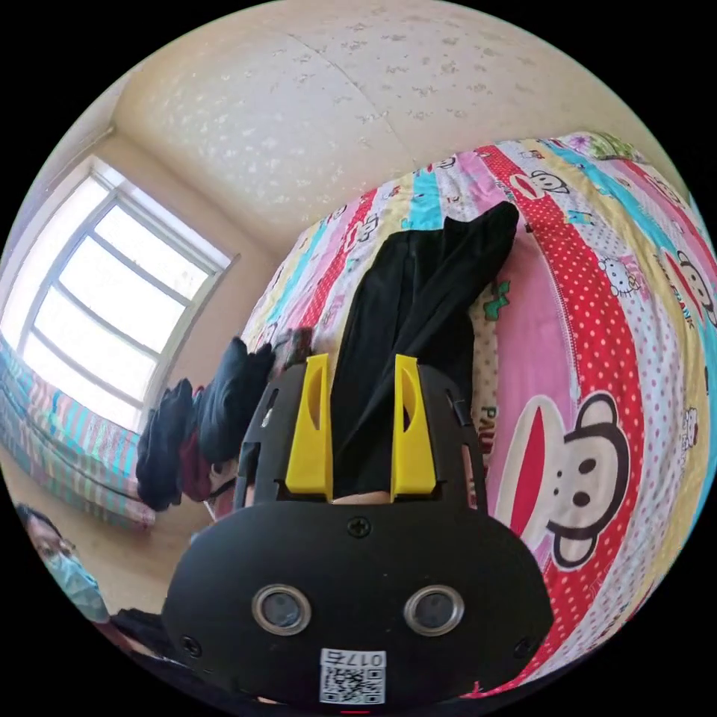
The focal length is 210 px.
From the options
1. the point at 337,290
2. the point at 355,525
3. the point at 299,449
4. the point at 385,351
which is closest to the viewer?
the point at 355,525

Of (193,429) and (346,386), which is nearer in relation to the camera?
(346,386)

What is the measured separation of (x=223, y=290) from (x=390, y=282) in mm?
1389

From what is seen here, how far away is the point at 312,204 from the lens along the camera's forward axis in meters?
1.078

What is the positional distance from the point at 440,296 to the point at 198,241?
1767 millimetres

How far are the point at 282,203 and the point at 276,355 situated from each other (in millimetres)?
1254

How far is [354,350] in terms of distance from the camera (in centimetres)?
40.0

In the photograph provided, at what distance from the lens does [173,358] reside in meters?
1.042

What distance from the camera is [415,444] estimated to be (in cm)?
7.1

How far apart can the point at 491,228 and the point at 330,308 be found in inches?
16.51

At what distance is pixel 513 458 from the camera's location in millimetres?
193

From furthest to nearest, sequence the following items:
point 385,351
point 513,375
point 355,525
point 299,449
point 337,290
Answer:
point 337,290 → point 385,351 → point 513,375 → point 299,449 → point 355,525

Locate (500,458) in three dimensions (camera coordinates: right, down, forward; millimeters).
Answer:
(170, 110, 203)

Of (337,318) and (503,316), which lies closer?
(503,316)

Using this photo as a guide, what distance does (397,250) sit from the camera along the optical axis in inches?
17.72

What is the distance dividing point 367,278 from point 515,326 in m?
0.335

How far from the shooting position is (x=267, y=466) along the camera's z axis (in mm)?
64

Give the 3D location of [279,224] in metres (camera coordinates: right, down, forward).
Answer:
(-0.571, -1.026, 1.255)

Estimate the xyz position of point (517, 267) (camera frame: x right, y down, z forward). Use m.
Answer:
(0.280, -0.174, 0.281)

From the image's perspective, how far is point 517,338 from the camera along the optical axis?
0.245 m

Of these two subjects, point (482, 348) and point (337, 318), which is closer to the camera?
point (482, 348)

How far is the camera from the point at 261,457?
0.066 meters

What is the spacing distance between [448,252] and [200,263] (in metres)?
1.789
